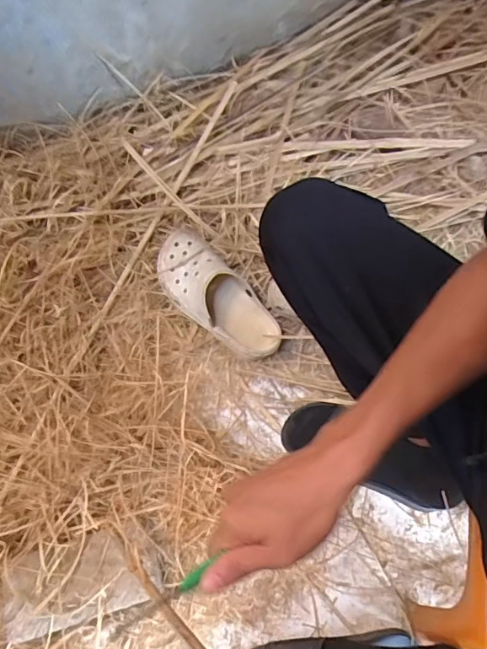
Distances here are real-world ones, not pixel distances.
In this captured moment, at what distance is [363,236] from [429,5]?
38.27 inches

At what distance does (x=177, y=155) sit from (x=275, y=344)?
435 mm

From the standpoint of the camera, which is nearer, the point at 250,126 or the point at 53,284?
the point at 53,284

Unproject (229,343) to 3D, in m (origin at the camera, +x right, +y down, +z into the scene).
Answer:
(-0.023, 0.031, 0.785)

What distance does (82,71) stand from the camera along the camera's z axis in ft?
3.009

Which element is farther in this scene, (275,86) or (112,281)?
(275,86)

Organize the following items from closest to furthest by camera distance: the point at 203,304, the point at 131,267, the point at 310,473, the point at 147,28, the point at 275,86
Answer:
1. the point at 310,473
2. the point at 203,304
3. the point at 131,267
4. the point at 147,28
5. the point at 275,86

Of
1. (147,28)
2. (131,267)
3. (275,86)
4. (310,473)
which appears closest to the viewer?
(310,473)

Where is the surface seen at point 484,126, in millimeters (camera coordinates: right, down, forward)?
(474, -389, 968)

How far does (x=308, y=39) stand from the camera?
3.533ft

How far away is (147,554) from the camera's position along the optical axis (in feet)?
2.184

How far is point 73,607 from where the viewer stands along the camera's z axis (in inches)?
24.80

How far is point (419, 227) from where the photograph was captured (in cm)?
88.9

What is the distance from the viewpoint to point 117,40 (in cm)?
91.0

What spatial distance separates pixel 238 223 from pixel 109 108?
1.273 feet

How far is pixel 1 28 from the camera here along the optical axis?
80.5 cm

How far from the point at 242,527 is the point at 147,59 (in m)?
0.944

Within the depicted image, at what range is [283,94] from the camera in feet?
3.325

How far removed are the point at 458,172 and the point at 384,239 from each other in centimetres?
57.7

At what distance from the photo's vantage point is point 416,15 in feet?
3.653

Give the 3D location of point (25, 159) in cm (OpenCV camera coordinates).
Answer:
(-40.5, -30.6, 90.1)

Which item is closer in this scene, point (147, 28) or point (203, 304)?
point (203, 304)

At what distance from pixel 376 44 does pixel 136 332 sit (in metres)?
0.831
